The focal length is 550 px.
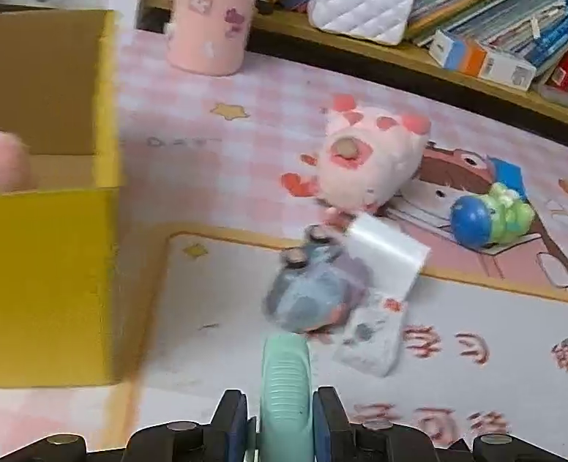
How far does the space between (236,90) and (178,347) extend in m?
0.346

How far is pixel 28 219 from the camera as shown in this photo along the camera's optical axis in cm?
18.1

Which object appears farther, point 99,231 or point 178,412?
point 178,412

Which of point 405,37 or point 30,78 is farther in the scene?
point 405,37

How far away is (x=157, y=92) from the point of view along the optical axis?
1.709 ft

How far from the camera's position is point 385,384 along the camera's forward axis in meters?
0.303

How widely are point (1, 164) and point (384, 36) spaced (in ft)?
1.824

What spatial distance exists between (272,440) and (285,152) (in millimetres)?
380

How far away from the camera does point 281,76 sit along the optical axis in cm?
62.4

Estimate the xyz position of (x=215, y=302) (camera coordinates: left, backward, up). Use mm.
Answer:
(41, -323, -43)

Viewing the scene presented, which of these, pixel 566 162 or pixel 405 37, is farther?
pixel 405 37

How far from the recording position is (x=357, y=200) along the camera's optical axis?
395mm

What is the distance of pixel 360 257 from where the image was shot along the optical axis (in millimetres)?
341

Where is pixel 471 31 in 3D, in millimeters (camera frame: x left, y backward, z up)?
(-268, -717, 291)

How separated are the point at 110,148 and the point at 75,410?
129 millimetres

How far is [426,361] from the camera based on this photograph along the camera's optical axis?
32.4 centimetres

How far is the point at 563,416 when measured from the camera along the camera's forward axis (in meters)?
0.313
